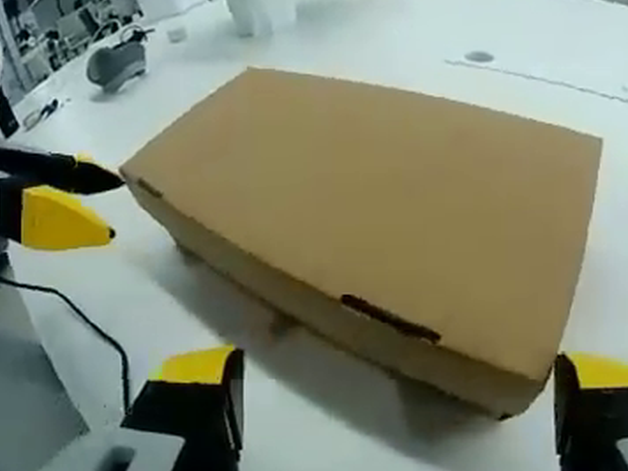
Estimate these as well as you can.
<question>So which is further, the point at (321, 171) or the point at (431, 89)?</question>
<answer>The point at (431, 89)</answer>
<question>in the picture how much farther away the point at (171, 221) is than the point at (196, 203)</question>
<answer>1.3 in</answer>
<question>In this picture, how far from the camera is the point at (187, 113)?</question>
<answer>11.1 in</answer>
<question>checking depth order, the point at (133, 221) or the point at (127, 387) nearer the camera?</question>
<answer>The point at (127, 387)</answer>
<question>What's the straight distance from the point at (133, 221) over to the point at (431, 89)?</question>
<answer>14.4 in</answer>
